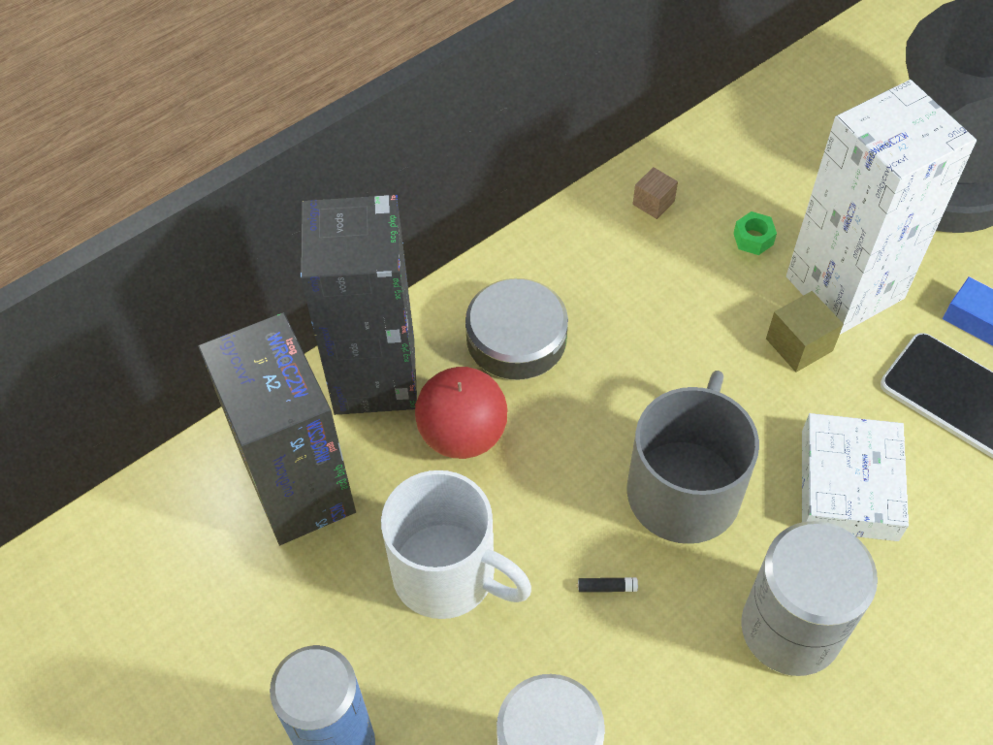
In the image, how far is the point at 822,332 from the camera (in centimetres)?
100.7

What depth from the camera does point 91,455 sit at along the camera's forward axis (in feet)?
3.635

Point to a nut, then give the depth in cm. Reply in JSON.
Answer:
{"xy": [757, 225], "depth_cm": 110.8}

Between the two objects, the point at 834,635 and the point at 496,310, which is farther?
the point at 496,310

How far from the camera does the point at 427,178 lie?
115.2 cm

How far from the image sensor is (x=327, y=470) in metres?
0.898

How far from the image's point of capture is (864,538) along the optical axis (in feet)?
3.127

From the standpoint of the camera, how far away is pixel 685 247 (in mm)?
1105

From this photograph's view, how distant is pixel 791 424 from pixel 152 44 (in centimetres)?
151.7

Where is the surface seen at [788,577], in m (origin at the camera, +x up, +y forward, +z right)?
(-0.135, 0.819, 0.193)

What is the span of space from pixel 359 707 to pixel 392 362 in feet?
0.917

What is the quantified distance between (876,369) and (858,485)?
0.133 meters

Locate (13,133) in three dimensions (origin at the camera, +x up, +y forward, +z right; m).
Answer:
(0.389, 2.020, -0.786)

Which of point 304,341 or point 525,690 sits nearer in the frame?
point 525,690

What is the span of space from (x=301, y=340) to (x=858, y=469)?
53.8cm

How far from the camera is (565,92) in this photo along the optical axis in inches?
47.43

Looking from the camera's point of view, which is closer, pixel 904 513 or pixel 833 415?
pixel 904 513

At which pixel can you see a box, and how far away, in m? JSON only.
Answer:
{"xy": [878, 202], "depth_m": 0.921}

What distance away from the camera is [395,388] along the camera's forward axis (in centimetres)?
98.9
